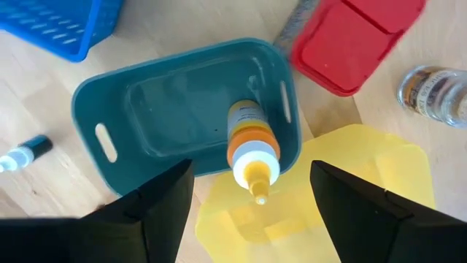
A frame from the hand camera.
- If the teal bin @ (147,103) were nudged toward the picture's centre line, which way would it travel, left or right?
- right
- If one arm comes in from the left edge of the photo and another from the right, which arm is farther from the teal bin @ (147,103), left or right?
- right
